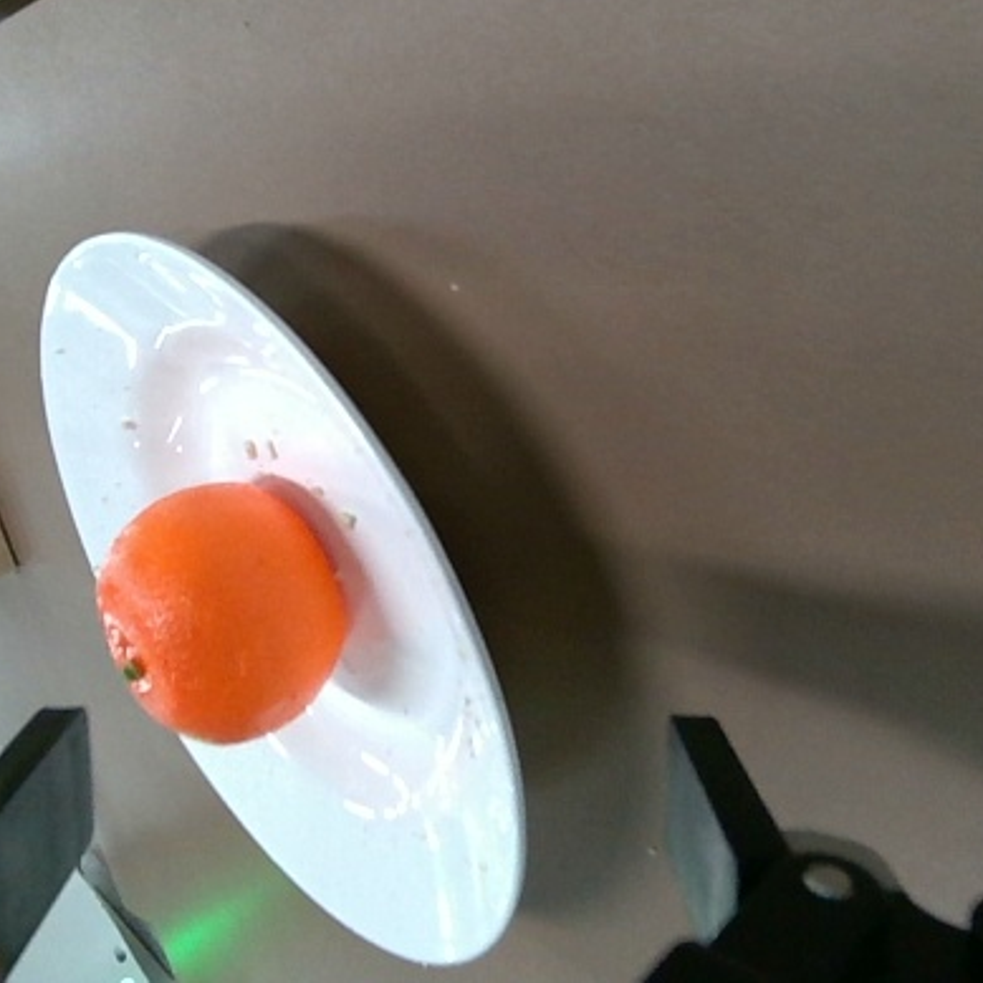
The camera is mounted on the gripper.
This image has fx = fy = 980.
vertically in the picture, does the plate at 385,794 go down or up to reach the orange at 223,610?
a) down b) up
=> b) up
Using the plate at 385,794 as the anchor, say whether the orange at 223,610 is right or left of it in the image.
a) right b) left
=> b) left
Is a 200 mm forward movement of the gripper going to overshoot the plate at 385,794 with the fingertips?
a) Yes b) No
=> a) Yes
